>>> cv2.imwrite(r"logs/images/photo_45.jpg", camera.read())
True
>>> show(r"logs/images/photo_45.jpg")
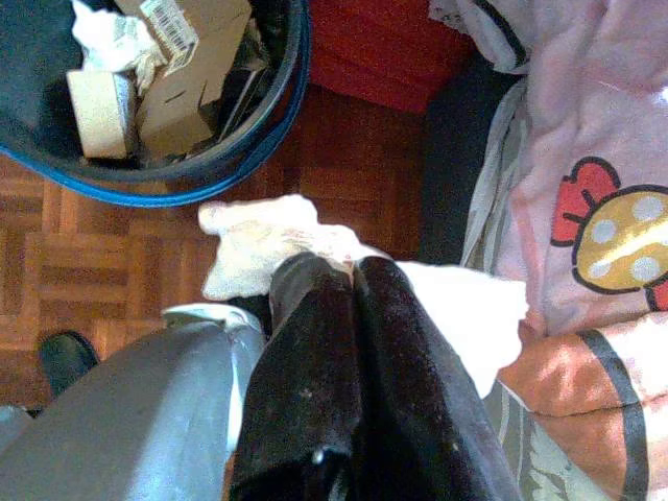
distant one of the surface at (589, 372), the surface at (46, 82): The surface at (46, 82).
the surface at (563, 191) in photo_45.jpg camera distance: 276 mm.
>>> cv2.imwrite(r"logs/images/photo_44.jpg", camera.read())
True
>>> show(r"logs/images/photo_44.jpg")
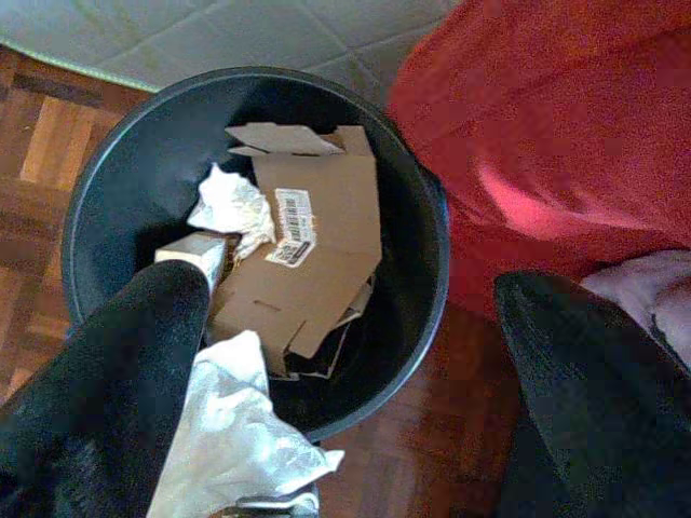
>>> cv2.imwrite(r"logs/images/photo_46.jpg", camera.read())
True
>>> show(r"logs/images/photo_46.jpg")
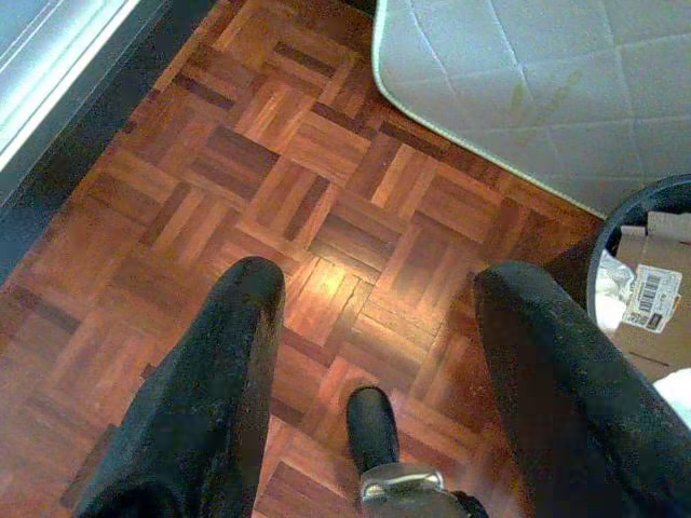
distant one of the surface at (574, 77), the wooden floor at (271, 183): The wooden floor at (271, 183).
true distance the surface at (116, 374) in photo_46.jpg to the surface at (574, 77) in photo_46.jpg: 729 mm.
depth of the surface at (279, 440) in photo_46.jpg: 644 mm.
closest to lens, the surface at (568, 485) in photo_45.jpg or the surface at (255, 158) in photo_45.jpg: The surface at (568, 485) in photo_45.jpg.
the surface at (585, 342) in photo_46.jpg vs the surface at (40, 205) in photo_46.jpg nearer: The surface at (585, 342) in photo_46.jpg.
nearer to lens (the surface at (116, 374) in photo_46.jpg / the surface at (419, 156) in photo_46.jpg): The surface at (116, 374) in photo_46.jpg.
